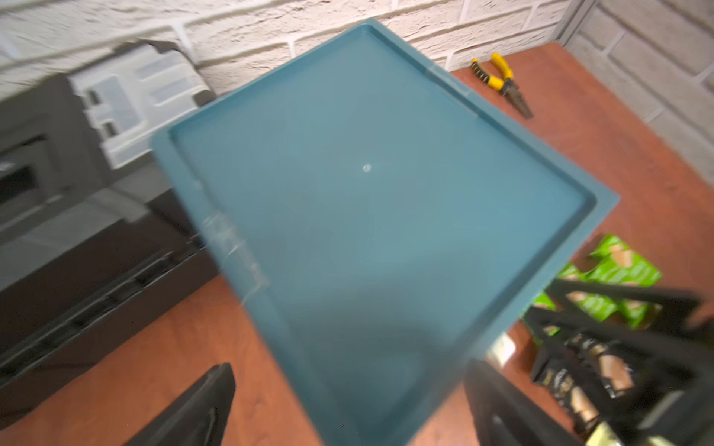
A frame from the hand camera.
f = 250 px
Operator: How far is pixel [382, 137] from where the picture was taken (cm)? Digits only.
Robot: 15.9
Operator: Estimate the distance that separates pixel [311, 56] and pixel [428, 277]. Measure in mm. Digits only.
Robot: 168
